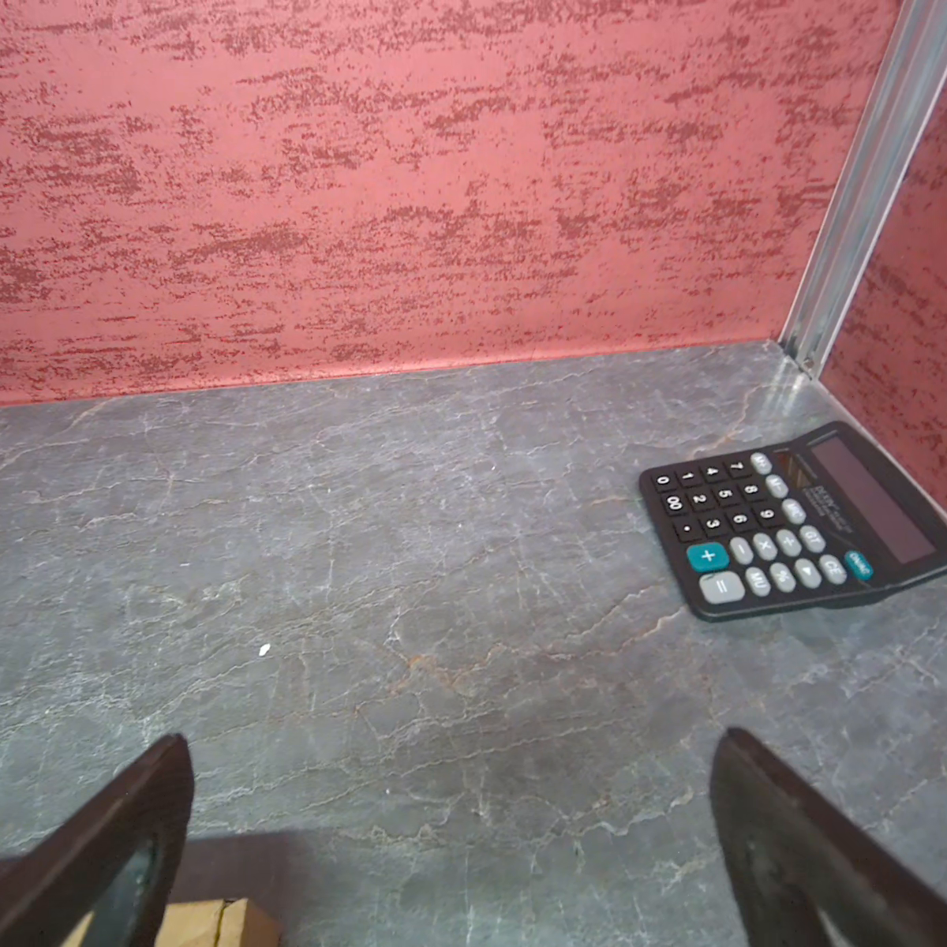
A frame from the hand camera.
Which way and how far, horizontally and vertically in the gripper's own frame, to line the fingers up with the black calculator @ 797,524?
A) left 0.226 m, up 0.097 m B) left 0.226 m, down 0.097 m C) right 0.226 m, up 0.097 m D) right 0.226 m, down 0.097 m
D) right 0.226 m, down 0.097 m
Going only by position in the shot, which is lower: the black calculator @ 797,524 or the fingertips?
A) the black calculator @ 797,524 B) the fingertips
B) the fingertips
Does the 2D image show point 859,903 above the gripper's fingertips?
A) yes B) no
B) no
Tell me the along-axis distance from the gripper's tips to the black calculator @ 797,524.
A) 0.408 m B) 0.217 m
B) 0.217 m
